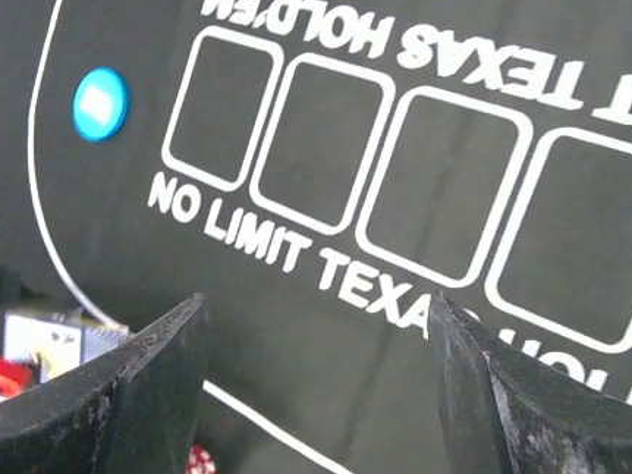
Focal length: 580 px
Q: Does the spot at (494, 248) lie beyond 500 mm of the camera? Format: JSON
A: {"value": false}
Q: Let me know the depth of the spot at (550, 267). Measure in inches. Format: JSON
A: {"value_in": 10.9}
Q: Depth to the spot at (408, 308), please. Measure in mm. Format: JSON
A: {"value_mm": 312}
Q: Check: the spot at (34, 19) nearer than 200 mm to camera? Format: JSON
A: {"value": false}
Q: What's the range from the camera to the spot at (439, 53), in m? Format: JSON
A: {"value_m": 0.305}
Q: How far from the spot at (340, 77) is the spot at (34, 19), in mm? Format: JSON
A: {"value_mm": 292}
